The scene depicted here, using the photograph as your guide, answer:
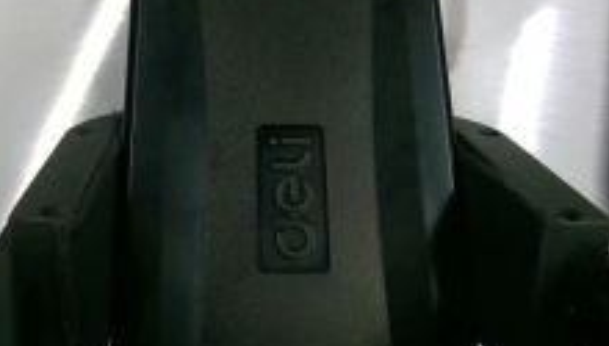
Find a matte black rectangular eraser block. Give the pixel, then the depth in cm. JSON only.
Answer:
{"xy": [283, 67], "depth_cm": 8.2}

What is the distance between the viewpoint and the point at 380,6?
86 millimetres

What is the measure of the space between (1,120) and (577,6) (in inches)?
4.81

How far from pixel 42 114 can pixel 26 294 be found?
0.061 metres

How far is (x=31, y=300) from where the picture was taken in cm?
6.5

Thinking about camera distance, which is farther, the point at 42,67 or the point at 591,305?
the point at 42,67

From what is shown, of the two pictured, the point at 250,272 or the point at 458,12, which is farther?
the point at 458,12

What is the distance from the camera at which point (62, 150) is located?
0.079 m

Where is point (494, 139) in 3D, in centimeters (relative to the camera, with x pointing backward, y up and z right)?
(-8.8, 0.5, 2.6)

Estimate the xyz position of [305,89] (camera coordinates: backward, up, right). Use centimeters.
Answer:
(-8.2, 1.1, 0.0)

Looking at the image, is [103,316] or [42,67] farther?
[42,67]

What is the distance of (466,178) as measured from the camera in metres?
0.082

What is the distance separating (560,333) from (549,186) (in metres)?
0.016

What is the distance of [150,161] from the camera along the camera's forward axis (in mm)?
77

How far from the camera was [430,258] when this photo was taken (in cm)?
7.9

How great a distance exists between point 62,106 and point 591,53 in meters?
0.109

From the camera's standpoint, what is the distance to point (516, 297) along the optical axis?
72 mm

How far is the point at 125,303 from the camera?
7.3 centimetres
